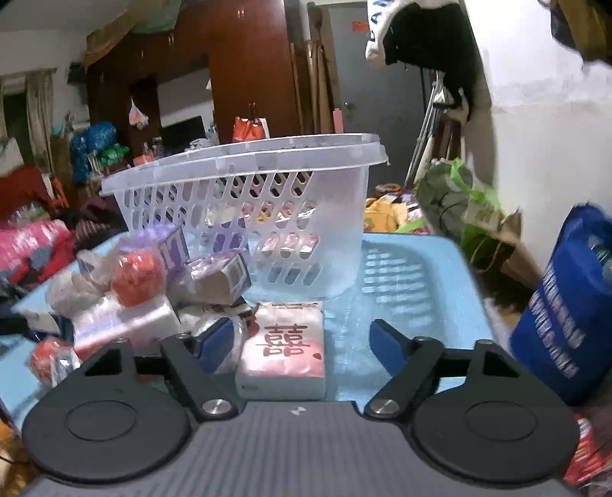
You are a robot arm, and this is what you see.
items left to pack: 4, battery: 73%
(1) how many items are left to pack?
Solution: 4 items
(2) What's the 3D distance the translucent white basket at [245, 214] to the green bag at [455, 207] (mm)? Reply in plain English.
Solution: Just about 848 millimeters.
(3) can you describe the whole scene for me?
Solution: a dark gripper with blue pads is in front of a light blue table holding a pile of small packages and a big see-through plastic basket. behind it is a cluttered room with a tall brown cabinet, a grey door and pale walls. bags and other bits and pieces sit around the table, including a big blue bag on the right.
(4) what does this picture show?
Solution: a robot gripper reaches toward a small red and white package on a light blue table, with a white plastic basket behind it in a cluttered room.
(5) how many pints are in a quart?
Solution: 2 pints
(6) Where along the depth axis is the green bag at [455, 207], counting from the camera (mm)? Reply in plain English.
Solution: Estimated at 847 millimeters.
